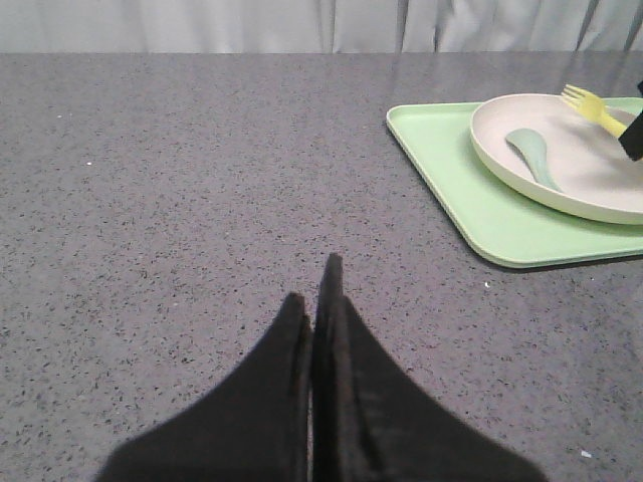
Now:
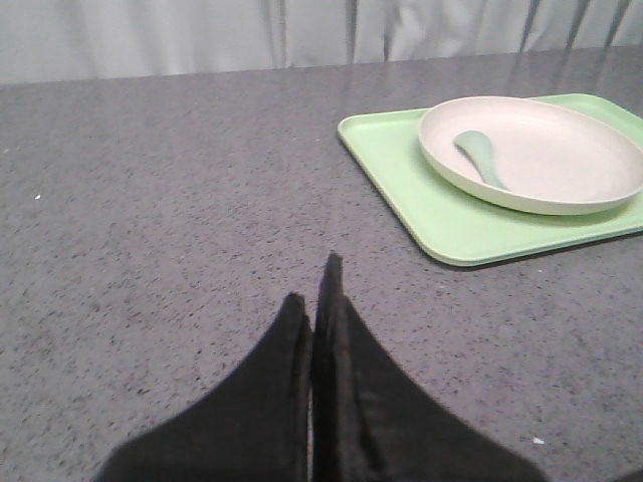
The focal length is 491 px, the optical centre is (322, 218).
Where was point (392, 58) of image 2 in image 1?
[442, 49]
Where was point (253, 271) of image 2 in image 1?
[297, 253]
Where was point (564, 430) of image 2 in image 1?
[613, 446]
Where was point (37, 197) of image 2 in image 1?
[89, 163]
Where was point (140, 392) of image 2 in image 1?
[184, 360]
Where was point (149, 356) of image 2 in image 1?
[193, 329]
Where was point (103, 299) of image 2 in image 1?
[151, 267]
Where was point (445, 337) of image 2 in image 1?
[491, 337]
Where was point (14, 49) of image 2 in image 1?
[70, 16]
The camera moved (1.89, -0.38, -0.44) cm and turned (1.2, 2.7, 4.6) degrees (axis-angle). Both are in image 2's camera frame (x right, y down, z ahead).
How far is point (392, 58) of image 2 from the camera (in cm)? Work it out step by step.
Same point in image 1: (442, 49)
Lens distortion: small
With the camera's turn undone = (442, 49) rotated by (-1.2, -2.7, -4.6) degrees = (404, 54)
Shift in x = 404 - 392 = 12 px
Pixels from centre = 404 - 322 = 82 px
Depth = (focal length * move right - pixels from centre * move ahead) / shift = (491 * 1.89 - 82 * (-0.44)) / 12 = (927.99 - (-36.08)) / 12 = 964.07 / 12 = 80.3 cm
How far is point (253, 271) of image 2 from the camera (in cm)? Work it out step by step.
Same point in image 1: (297, 253)
Lens distortion: small
With the camera's turn undone = (297, 253) rotated by (-1.2, -2.7, -4.6) degrees = (277, 266)
Shift in x = 277 - 253 = 24 px
Pixels from centre = 277 - 322 = -45 px
Depth = (focal length * move right - pixels from centre * move ahead) / shift = (491 * 1.89 - (-45) * (-0.44)) / 24 = (927.99 - 19.8) / 24 = 908.19 / 24 = 37.8 cm
